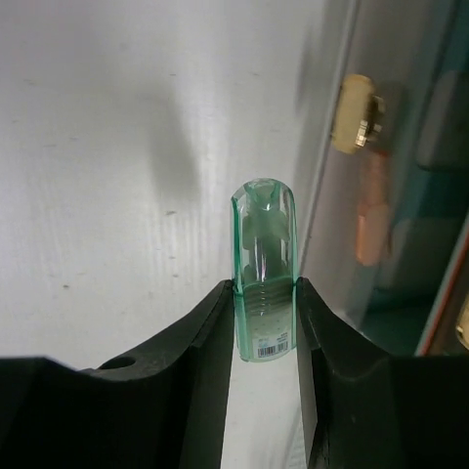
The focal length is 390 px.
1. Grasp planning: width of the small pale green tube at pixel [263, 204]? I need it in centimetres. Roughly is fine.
2 centimetres
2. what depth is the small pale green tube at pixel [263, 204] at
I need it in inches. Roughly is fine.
5 inches
